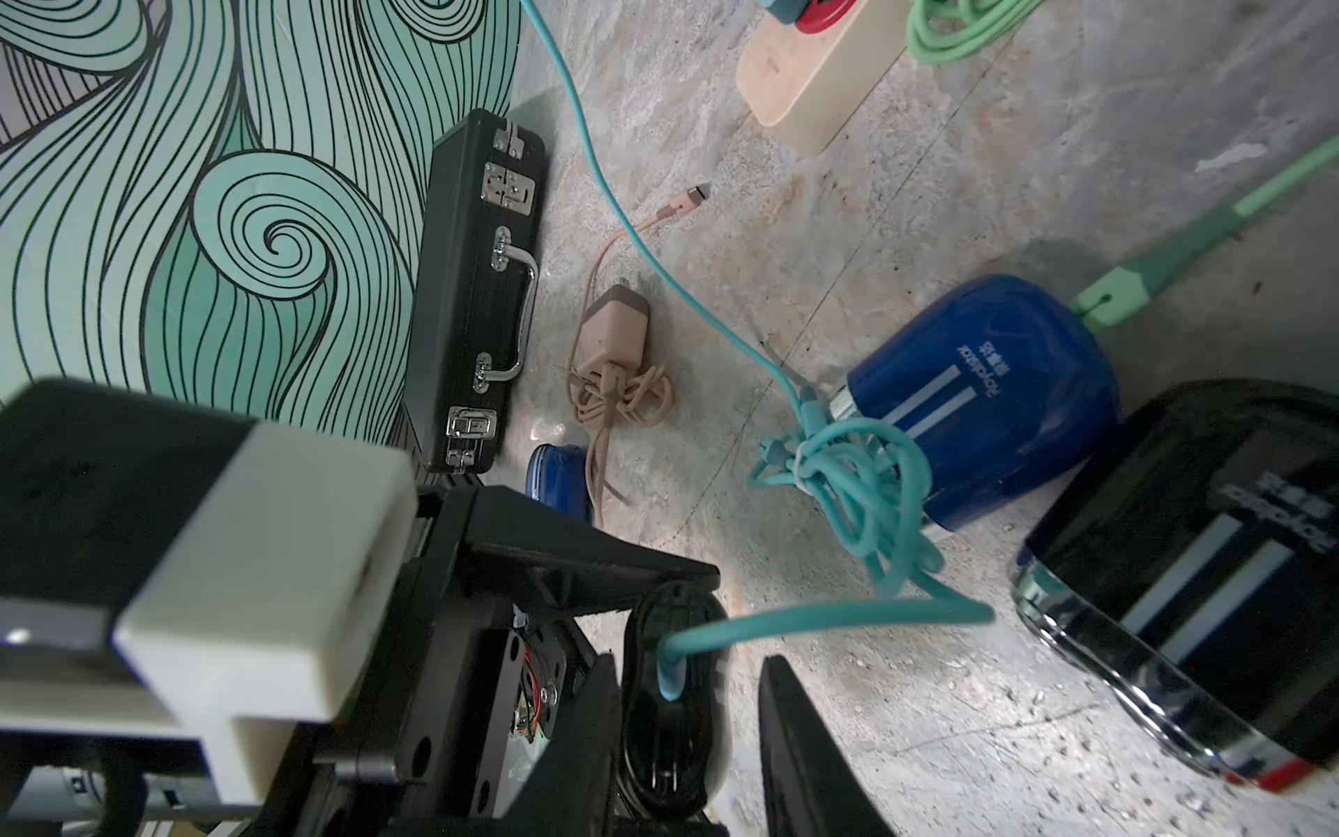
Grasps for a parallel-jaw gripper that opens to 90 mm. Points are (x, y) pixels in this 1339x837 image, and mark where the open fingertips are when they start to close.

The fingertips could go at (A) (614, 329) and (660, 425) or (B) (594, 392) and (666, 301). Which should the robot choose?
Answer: B

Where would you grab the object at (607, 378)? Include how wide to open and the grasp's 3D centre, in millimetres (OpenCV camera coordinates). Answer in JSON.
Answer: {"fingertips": [[598, 396], [665, 332]], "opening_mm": 78, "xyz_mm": [-33, -27, 294]}

